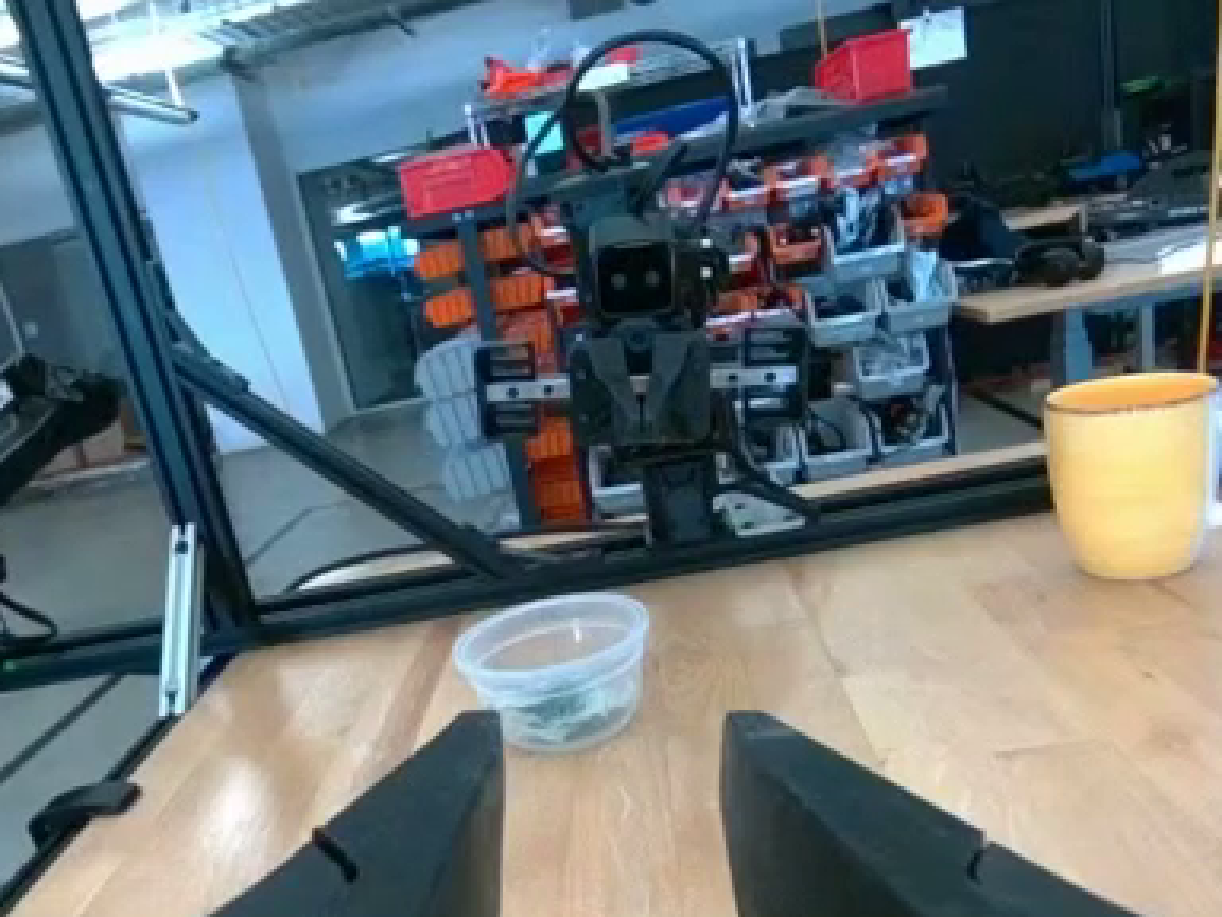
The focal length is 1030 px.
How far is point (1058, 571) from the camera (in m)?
0.608
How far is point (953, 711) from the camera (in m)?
0.484
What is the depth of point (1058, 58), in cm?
359.9
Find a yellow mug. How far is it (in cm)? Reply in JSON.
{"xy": [1144, 428], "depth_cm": 52.8}
